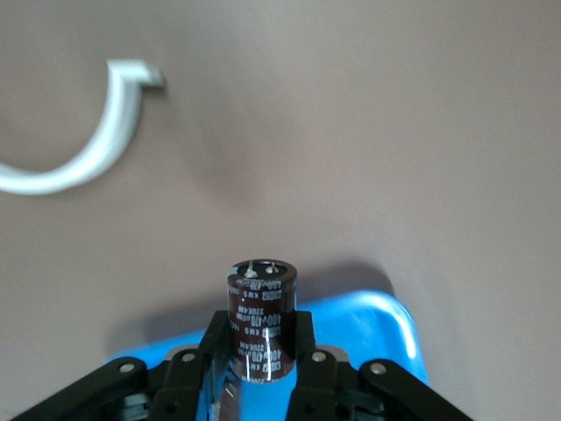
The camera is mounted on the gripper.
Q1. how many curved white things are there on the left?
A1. there is one curved white thing on the left.

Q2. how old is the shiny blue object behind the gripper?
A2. can't tell from the photo

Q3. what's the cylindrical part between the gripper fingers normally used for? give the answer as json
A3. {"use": "storing electrical charge in a circuit"}

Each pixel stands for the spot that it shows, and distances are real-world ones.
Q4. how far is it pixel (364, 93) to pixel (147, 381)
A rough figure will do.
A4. Approx. 22 centimeters.

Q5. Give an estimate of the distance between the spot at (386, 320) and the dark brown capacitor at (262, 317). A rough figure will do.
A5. Approx. 17 centimeters.

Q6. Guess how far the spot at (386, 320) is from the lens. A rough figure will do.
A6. Approx. 27 centimeters.

